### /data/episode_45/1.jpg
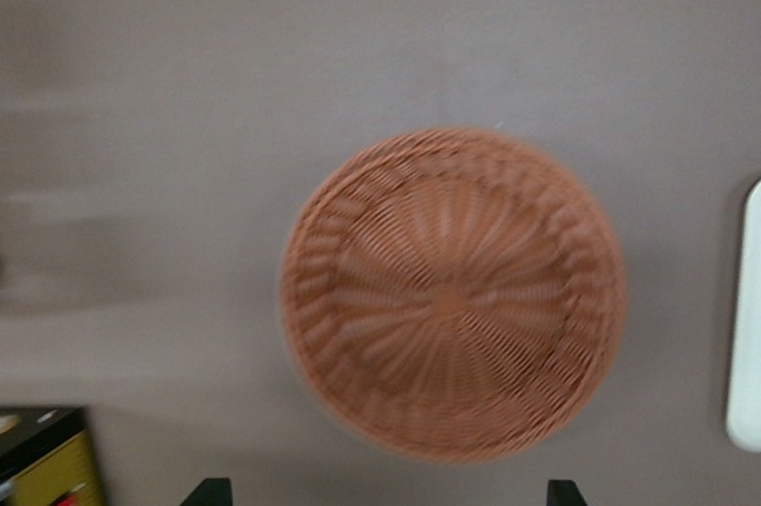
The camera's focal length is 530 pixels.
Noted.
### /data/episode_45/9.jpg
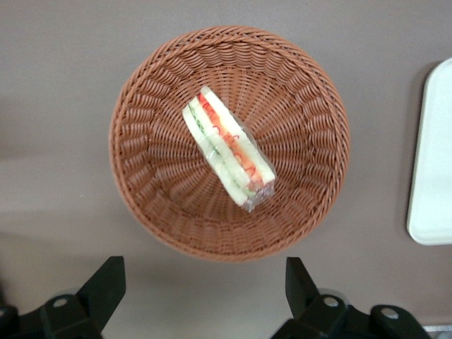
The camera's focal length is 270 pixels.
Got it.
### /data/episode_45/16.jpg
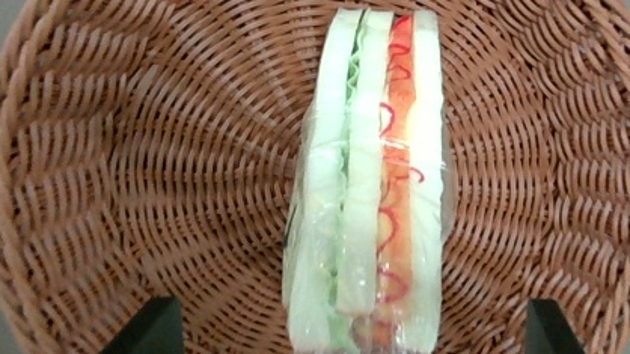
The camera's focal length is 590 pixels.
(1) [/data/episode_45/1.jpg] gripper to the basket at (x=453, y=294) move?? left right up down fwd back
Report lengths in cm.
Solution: right: 3.3 centimetres, up: 1.8 centimetres, forward: 33.5 centimetres
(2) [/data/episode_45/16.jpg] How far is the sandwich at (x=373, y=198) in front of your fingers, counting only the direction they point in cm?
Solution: roughly 4.2 centimetres
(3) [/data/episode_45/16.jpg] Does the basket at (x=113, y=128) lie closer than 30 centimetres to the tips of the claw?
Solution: yes
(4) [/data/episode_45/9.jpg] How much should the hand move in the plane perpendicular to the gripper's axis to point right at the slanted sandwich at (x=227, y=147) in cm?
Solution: right: 1.3 centimetres, up: 5.7 centimetres
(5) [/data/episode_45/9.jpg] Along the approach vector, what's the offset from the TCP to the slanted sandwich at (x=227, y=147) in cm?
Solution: roughly 13.7 centimetres
